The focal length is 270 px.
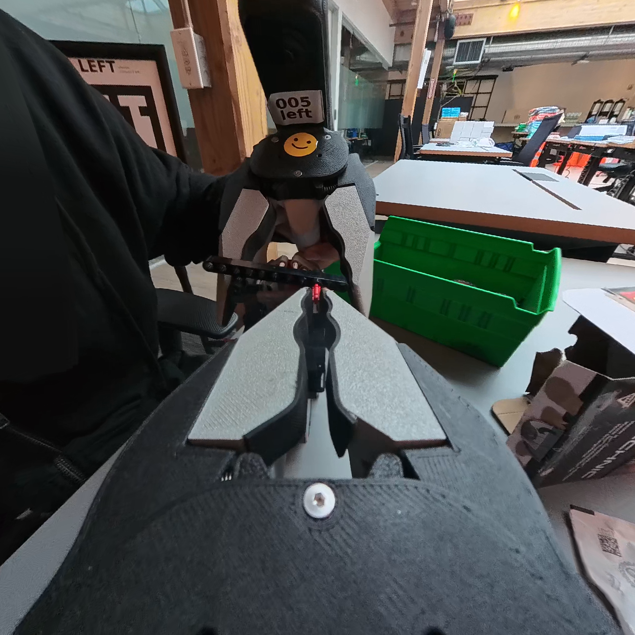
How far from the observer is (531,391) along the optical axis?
0.307m

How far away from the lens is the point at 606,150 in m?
2.974

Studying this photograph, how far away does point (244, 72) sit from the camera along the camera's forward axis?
2.535 feet

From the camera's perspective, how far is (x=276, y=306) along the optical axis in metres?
0.166

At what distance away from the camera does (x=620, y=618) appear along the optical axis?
6.52 inches

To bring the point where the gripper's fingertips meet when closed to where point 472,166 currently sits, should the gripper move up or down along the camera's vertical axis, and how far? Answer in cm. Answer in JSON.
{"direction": "up", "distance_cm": 81.4}

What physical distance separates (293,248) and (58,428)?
179.5cm

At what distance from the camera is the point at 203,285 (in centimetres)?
188.1

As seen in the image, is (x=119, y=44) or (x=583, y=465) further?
(x=119, y=44)

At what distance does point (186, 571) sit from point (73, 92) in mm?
397

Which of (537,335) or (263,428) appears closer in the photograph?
(263,428)

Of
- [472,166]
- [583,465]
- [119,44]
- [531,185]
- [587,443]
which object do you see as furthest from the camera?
[472,166]

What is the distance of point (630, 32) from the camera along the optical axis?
15.071ft

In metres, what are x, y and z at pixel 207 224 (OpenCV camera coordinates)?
(-0.166, -0.140, 0.401)

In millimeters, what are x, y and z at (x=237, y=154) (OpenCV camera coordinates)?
(-255, -524, 856)

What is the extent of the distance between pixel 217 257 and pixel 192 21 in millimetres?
953

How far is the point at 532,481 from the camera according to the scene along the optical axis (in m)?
0.211

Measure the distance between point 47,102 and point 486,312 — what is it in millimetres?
484

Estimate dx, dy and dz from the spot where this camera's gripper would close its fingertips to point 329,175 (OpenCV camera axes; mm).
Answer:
(9, -86, 35)

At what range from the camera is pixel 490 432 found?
0.218 ft

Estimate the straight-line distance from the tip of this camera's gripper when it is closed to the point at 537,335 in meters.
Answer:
0.416

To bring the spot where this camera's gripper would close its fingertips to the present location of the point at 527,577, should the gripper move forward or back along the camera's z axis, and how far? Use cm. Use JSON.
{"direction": "back", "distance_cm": 11.2}

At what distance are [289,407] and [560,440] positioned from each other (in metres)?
0.215

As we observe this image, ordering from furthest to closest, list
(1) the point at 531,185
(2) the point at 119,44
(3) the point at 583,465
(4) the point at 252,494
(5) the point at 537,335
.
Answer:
(1) the point at 531,185, (2) the point at 119,44, (5) the point at 537,335, (3) the point at 583,465, (4) the point at 252,494

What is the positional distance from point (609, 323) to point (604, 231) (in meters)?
0.605

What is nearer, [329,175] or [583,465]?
[329,175]

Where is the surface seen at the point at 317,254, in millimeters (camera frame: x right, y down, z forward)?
(0, -57, 243)
